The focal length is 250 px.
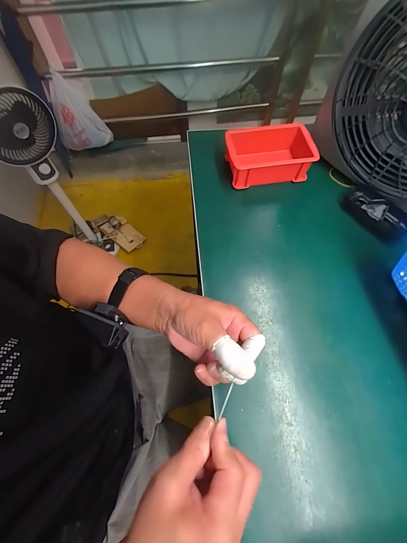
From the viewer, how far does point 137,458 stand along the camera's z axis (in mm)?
415

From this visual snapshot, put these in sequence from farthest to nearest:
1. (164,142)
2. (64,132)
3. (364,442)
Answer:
(164,142)
(64,132)
(364,442)

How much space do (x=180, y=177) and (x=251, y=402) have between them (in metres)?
1.490

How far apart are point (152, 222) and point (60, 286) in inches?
47.13

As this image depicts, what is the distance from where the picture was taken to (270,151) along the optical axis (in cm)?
49.5

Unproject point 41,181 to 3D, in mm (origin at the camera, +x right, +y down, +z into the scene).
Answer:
(-613, -341, 942)

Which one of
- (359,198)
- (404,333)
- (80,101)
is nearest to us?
(404,333)

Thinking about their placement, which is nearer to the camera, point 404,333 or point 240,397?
point 240,397

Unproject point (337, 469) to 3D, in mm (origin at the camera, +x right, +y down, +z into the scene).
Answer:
(152, 224, 282)

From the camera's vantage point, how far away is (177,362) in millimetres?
518

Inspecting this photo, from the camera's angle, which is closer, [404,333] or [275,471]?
[275,471]

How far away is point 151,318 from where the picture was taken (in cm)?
30.9

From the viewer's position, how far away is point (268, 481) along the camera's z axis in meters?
0.275

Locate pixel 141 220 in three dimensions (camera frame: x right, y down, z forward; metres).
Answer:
(-0.384, -0.315, 1.536)

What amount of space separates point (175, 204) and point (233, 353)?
4.378 ft

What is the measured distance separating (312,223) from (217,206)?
0.544ft

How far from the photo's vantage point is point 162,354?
50.9 centimetres

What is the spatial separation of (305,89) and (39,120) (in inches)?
47.74

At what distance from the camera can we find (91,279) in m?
0.347

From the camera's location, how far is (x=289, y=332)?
0.348 metres

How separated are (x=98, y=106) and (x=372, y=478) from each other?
1606 mm

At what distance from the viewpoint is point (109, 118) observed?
1.308 metres

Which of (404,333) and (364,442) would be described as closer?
(364,442)
